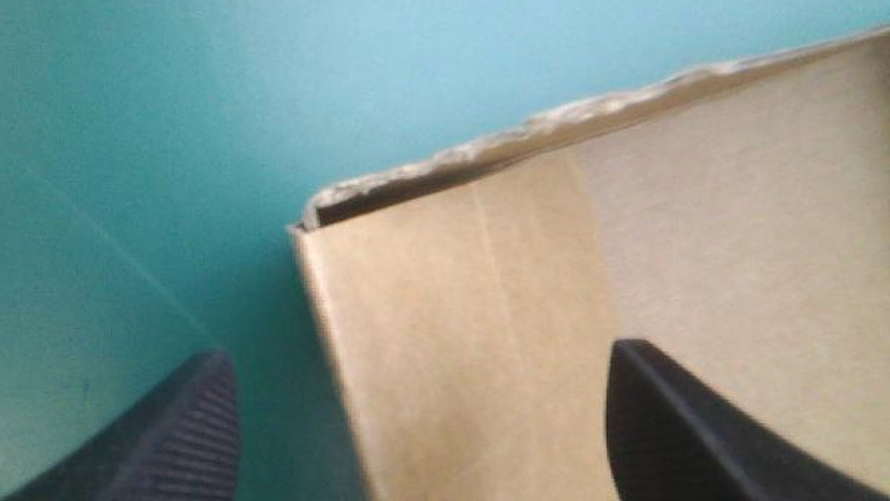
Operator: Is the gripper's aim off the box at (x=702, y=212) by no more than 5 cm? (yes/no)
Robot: No
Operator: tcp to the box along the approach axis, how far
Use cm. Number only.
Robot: 11.2
